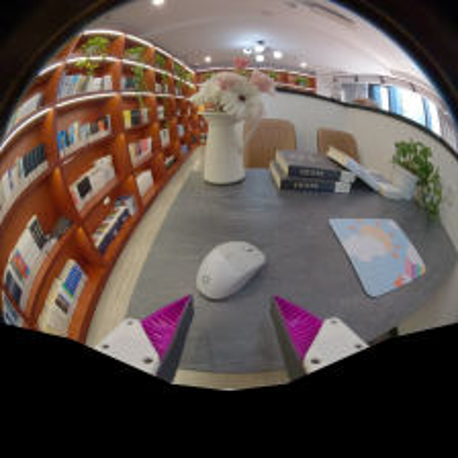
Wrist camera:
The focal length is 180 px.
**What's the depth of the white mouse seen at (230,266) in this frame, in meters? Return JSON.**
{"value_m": 0.224}

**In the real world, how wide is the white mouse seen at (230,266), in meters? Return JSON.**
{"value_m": 0.063}

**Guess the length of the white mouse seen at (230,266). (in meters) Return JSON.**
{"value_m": 0.095}

